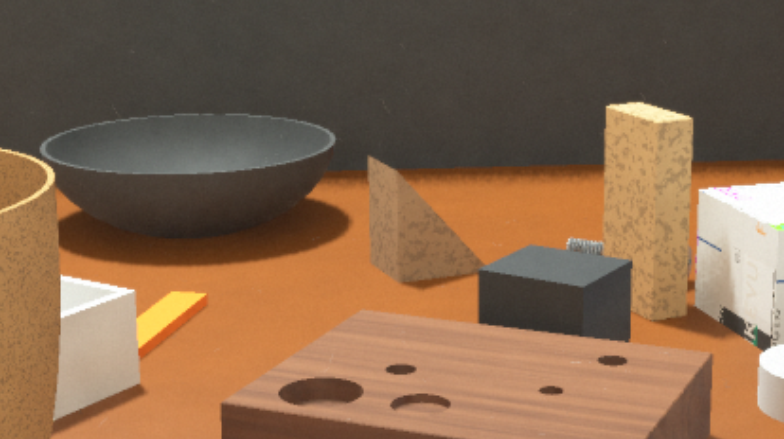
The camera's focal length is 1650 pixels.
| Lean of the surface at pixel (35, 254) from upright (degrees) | 1° |
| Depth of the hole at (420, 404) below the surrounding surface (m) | 0.003 metres |
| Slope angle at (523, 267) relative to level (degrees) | 1° |
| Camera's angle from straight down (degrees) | 75° |
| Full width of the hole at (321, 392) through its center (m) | 0.031 metres |
